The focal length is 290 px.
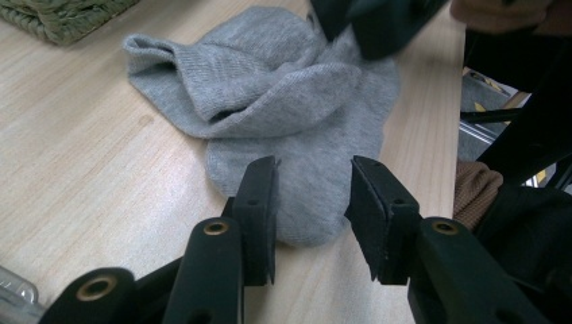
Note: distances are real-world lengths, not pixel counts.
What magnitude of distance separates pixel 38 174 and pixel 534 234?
0.285m

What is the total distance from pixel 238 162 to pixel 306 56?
0.253 feet

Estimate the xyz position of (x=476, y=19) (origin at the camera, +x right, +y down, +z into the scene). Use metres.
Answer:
(0.103, -0.077, 0.157)

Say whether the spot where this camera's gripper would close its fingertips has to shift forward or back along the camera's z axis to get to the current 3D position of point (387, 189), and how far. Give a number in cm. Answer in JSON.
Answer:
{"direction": "back", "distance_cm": 3.7}

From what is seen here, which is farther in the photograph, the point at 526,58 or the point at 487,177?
the point at 526,58

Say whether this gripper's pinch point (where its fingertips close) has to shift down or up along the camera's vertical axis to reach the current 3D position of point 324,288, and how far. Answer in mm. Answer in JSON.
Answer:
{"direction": "down", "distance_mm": 42}

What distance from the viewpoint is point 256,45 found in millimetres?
150

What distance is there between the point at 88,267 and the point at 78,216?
19mm

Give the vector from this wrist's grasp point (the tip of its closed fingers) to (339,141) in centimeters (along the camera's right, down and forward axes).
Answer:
(1.4, -1.7, 1.8)

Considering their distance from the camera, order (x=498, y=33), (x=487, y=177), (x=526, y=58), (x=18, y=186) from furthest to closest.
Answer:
(x=526, y=58)
(x=487, y=177)
(x=498, y=33)
(x=18, y=186)

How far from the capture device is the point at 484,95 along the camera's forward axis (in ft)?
4.552

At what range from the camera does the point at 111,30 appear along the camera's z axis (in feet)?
0.479

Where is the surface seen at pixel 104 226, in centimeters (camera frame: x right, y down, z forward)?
(-6.5, 2.3, 10.3)

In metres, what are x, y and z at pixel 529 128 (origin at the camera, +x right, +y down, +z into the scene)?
(0.266, -0.036, 0.318)

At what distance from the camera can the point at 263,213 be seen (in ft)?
0.225

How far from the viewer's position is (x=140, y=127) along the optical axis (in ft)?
0.411

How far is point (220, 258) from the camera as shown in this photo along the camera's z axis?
5.7 cm

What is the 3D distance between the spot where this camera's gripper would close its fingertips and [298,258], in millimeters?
30

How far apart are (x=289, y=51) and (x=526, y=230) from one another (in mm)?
207

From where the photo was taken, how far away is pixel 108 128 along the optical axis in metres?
0.121

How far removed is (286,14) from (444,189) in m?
0.132

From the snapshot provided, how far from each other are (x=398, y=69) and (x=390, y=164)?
3.14 inches

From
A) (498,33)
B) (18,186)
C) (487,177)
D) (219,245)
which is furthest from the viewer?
(487,177)

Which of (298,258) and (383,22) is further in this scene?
(298,258)

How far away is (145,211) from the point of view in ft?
0.359

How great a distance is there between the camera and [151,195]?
0.371 ft
